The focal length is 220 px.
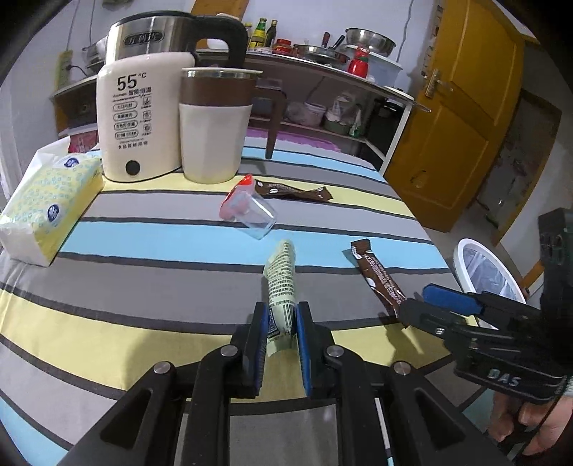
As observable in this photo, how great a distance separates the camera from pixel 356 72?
0.64 metres

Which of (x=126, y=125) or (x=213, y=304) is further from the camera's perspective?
(x=126, y=125)

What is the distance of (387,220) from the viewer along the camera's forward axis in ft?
0.88

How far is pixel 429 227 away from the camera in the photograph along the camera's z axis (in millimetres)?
1359

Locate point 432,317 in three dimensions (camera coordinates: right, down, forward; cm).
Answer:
(9.8, 4.4, 11.5)

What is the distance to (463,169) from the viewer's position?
3.282ft

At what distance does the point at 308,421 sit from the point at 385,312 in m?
0.11

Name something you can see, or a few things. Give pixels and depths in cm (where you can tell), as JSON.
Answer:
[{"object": "mug", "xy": [214, 125], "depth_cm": 19.0}, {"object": "pale green wrapper", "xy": [281, 277], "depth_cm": 13.4}, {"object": "tipped clear cup", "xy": [251, 209]}, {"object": "brown sachet", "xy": [294, 191], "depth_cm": 24.6}, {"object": "striped table", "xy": [143, 236], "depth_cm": 16.8}]

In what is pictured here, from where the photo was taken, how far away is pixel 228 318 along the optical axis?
0.14m

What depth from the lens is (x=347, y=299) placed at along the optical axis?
0.17 metres

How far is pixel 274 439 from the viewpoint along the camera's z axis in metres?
0.09

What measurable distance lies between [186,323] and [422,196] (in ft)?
4.82

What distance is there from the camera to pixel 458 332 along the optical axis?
0.09 metres

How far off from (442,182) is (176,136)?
1.47 m

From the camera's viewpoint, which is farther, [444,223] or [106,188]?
[444,223]

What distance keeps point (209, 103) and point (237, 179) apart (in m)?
0.11

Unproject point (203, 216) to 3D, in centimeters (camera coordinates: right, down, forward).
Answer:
(-7.7, -3.3, 20.2)

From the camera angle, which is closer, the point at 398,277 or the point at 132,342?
the point at 132,342
